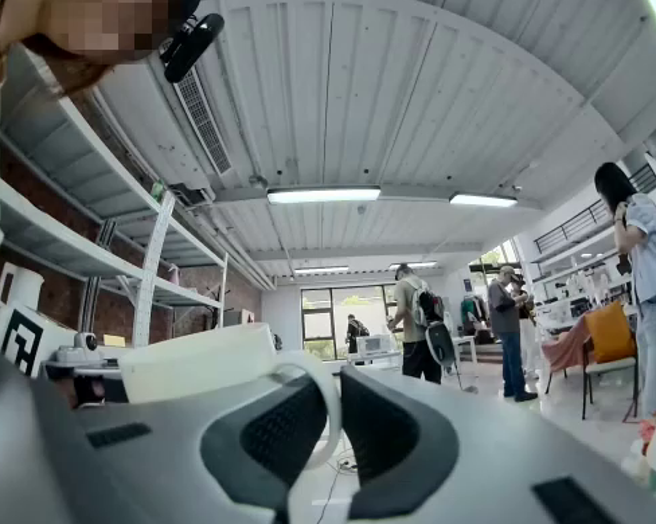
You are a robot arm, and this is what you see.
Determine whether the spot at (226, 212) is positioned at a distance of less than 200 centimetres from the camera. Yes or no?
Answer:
no
